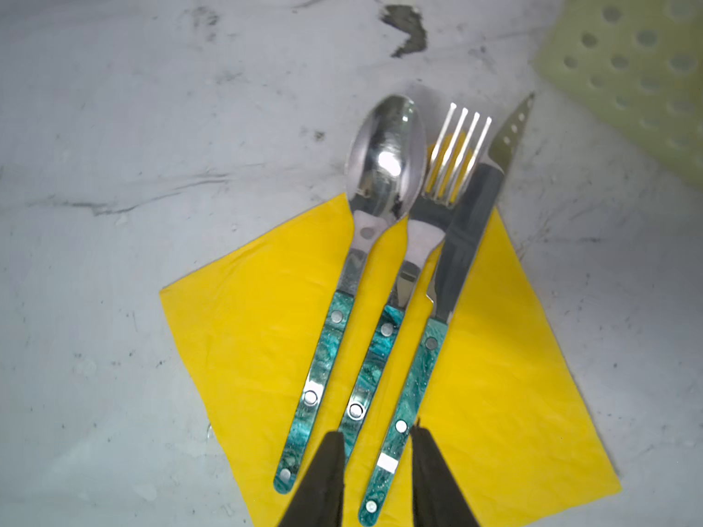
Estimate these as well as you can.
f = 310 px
Query: What's the approach distance from the fingertips to the spoon?
1) 1.9 inches
2) 4.0 inches
Result: 2
Query: Which vertical adjustment, up or down in the camera picture, aims the jaws straight at the spoon?
1) down
2) up
Result: 2
Query: Work out how far left or right the spoon is from the claw. Give it in inches.
Result: Right by 0.3 inches.
